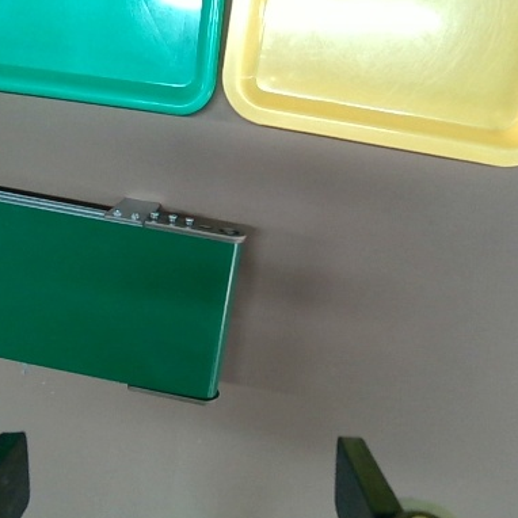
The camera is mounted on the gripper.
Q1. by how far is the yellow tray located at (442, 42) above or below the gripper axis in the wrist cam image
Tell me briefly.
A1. Approximately 200 millimeters up.

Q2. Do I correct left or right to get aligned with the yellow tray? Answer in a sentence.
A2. I'd say right.

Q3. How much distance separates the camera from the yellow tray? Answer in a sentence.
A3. That's 411 millimeters.

